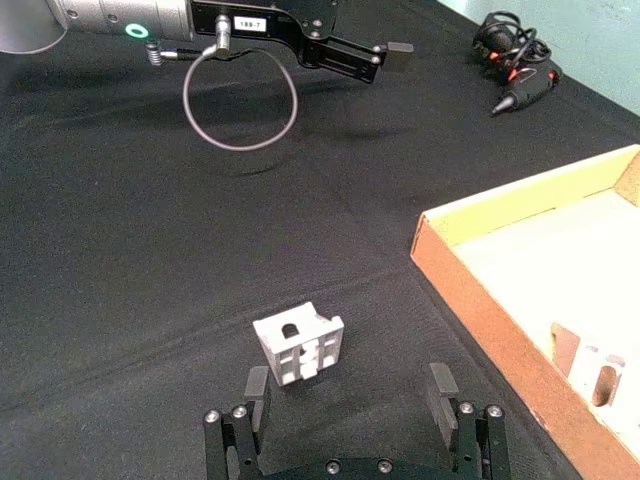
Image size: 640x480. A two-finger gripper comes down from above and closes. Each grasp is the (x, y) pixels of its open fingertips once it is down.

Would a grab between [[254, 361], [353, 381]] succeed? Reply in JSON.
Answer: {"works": false, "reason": "blocked"}

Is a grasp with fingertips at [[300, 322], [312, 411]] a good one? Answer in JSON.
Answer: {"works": true}

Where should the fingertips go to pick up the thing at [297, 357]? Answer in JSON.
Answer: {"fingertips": [[233, 403], [370, 327]]}

